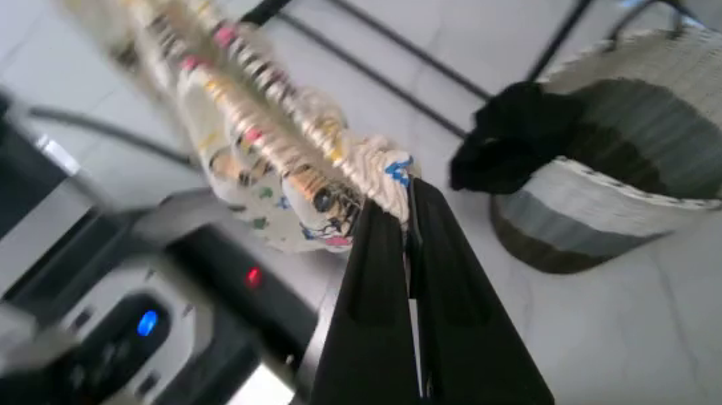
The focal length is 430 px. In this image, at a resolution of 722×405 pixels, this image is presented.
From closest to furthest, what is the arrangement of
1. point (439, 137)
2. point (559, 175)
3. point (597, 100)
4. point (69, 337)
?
1. point (69, 337)
2. point (559, 175)
3. point (597, 100)
4. point (439, 137)

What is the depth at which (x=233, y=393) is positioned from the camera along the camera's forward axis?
0.443 meters

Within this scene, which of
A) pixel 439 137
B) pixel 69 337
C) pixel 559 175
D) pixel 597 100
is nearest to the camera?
pixel 69 337

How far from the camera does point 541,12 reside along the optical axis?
1.298m

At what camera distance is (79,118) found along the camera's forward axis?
1060 mm

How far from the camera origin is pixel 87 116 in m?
1.063

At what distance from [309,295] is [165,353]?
0.927 ft

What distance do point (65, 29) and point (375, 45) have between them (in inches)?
32.71

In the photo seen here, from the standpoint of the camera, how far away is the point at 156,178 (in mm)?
1016

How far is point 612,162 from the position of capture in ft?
3.341

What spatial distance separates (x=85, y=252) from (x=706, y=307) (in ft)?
4.185

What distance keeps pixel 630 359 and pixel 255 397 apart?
903 mm

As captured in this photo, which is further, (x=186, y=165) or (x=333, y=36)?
(x=333, y=36)

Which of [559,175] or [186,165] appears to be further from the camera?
[186,165]

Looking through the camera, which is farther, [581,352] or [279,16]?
[279,16]

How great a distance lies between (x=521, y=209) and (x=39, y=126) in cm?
113.3

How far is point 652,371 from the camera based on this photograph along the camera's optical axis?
37.47 inches

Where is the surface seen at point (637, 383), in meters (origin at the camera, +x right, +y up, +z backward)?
(0.620, -0.405, -0.942)

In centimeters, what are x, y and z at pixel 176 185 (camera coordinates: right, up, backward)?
(-43.2, 4.1, -101.2)

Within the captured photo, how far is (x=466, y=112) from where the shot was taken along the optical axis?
3.783ft

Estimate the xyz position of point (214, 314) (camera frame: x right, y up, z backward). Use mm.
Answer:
(-163, -125, -480)

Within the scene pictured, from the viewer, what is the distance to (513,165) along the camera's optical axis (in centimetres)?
62.4

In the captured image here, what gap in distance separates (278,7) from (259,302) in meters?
0.885
